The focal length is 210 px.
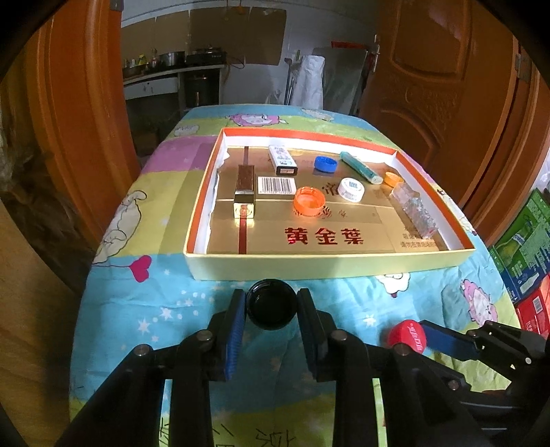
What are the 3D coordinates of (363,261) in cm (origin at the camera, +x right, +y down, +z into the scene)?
(6.6, 1.5, 14.3)

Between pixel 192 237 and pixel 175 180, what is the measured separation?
12.6cm

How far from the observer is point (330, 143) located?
0.981 feet

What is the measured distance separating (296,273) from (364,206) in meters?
0.13

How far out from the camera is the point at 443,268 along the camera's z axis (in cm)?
18.0

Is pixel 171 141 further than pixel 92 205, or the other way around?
pixel 171 141

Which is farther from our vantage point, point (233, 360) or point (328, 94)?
point (328, 94)

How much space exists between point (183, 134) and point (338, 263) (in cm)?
35.2

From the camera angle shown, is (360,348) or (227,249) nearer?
(360,348)

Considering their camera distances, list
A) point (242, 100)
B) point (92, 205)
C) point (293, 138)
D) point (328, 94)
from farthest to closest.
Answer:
point (242, 100) > point (328, 94) > point (293, 138) > point (92, 205)

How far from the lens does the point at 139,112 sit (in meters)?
1.28

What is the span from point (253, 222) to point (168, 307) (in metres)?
0.10

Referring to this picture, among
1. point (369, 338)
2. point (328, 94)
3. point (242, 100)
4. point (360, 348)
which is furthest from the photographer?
point (242, 100)

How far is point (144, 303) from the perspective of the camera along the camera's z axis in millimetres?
130

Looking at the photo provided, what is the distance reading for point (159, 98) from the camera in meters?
1.24

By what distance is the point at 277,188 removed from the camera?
0.22 metres

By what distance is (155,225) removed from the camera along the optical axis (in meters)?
0.18

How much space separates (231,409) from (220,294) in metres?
0.08

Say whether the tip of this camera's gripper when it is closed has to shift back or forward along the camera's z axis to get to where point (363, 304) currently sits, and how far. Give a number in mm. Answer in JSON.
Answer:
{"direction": "forward", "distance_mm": 20}

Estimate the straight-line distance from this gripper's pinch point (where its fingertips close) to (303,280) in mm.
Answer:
38

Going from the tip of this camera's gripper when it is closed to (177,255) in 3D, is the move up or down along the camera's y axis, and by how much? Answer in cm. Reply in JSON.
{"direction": "up", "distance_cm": 2.2}

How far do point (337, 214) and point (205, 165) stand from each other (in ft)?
0.58

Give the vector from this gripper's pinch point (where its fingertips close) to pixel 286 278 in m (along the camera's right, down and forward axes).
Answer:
(0.010, -0.006, 0.025)

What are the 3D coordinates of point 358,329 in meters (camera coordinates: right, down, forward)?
(0.063, 0.066, 0.137)

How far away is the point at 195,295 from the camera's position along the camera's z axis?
14.1cm

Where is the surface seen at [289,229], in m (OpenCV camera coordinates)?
(0.016, -0.009, 0.191)

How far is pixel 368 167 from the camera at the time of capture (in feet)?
0.86
